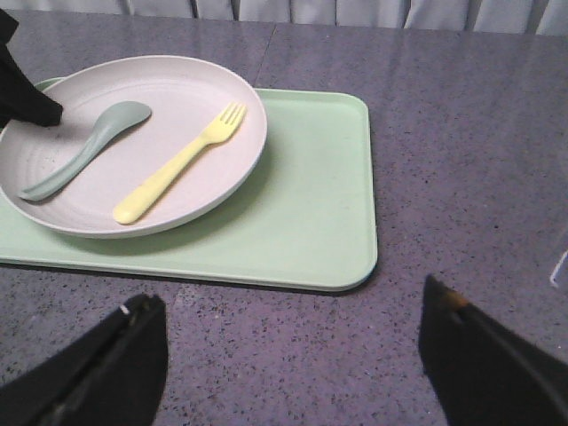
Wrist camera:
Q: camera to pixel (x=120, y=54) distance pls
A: 58.7 centimeters
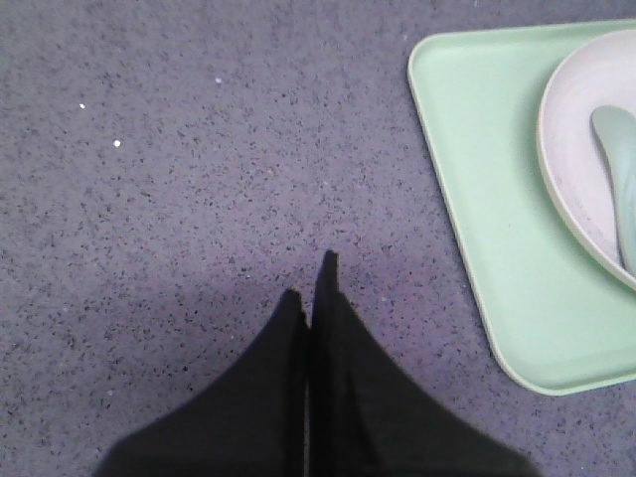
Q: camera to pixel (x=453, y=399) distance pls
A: 28.9 centimeters
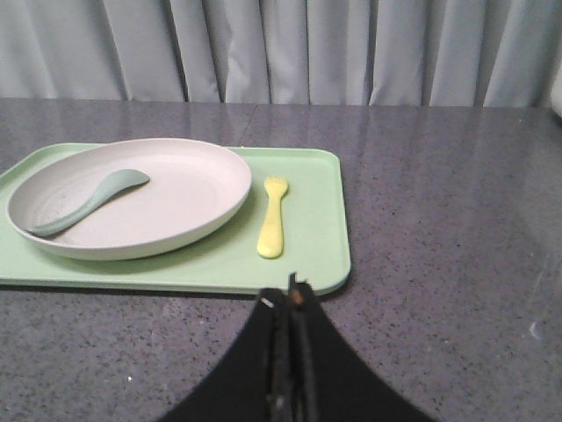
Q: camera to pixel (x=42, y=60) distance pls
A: 76.7 centimeters
